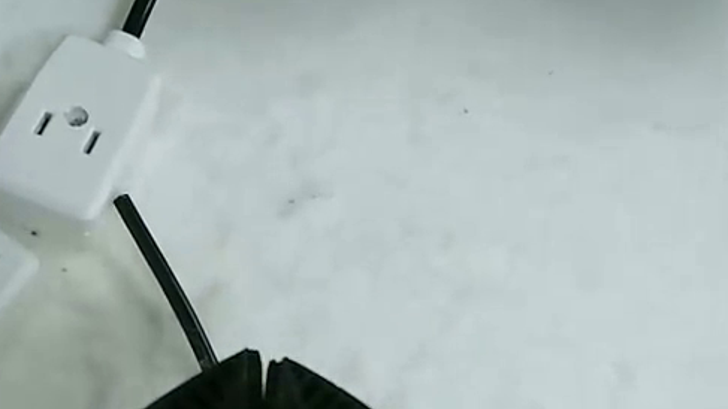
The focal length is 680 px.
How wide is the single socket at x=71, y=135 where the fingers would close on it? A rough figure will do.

3 cm.

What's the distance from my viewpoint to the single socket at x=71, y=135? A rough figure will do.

17 cm.

